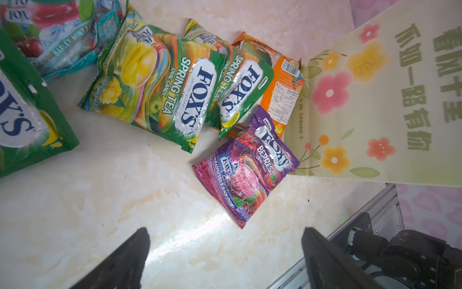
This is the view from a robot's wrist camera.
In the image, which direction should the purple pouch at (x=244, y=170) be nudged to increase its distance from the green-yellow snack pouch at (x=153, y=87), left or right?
right
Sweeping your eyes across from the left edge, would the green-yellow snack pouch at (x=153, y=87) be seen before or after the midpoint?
before
